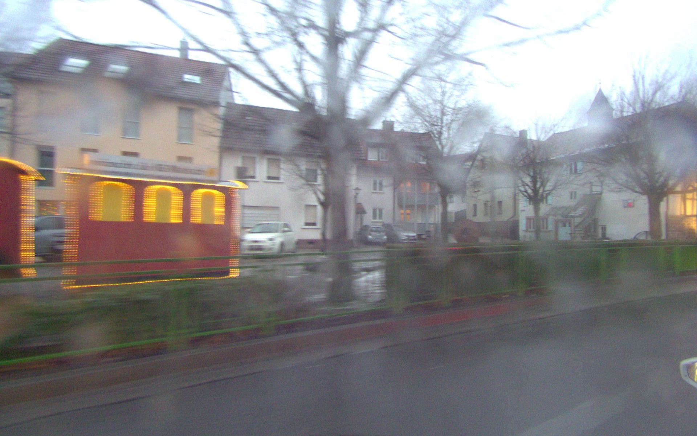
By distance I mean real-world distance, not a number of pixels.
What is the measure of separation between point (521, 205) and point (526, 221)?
151cm

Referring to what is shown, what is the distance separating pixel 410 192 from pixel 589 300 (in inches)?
1070

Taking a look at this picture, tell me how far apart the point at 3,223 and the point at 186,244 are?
2.95 metres

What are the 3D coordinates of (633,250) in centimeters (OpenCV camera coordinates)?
(744, 75, 941)

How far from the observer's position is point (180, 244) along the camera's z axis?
718 centimetres

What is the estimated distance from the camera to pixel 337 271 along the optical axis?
584 cm

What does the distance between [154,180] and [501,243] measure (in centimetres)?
674

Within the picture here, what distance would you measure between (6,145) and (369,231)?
75.6 ft

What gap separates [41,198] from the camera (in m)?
19.4

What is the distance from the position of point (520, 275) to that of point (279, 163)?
64.3 ft

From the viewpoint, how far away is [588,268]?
27.4ft

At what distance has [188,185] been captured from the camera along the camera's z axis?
7223 millimetres

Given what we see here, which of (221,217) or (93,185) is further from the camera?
(221,217)

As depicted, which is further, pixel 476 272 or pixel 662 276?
pixel 662 276

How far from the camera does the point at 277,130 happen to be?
7.36 m

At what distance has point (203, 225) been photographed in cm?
740

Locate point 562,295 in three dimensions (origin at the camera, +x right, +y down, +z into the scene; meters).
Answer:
(4.21, 1.44, 7.13)

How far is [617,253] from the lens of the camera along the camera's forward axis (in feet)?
29.6

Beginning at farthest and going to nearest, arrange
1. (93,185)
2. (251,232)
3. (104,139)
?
(104,139) → (251,232) → (93,185)

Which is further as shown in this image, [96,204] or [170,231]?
[170,231]

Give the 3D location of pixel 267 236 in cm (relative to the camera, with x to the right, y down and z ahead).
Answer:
(-332, 60, 1415)

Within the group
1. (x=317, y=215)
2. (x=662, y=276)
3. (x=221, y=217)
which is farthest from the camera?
(x=317, y=215)

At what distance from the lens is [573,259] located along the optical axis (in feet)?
26.3
